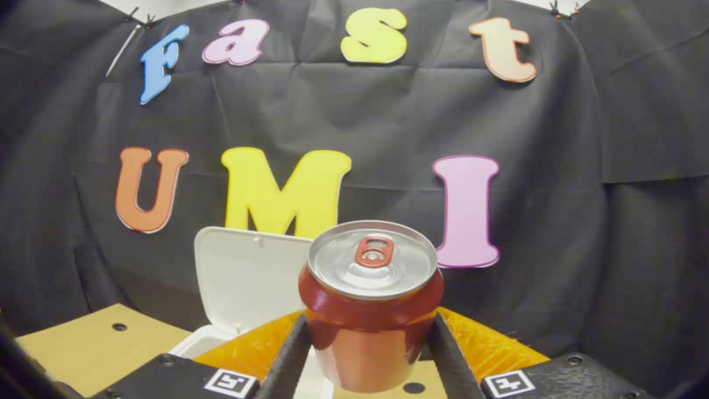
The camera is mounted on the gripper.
is point (412, 349) closer than 7 cm to the camera
Format: JSON -> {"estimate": false}
How far off is point (412, 349) from point (242, 139) in centimeters? Format: JSON -> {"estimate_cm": 73.8}
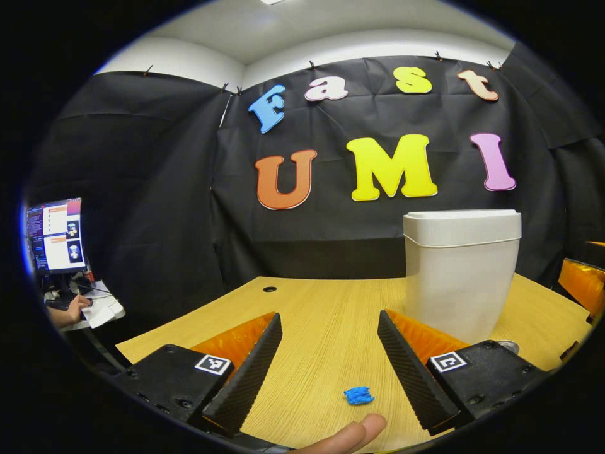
is point (345, 171) closer than 42 cm to the camera
Format: JSON -> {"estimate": false}
How far off is point (243, 229) from point (425, 209) in centimeters? Format: JSON -> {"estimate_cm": 73.8}
